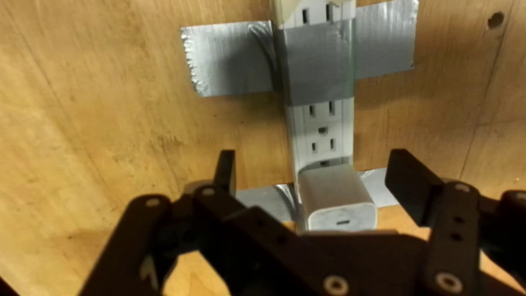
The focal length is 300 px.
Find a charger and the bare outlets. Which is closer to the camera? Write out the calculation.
Charger: at (337, 201), depth ≈ 18.9 cm
Bare outlets: at (322, 131), depth ≈ 21.2 cm
Compare the depths: 18.9 < 21.2
Closer: charger
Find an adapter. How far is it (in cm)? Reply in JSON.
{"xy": [302, 133], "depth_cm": 20.9}
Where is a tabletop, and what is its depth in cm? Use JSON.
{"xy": [103, 103], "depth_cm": 22.0}
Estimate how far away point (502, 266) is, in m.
0.112
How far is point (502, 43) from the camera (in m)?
0.209
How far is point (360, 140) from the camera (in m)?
0.248
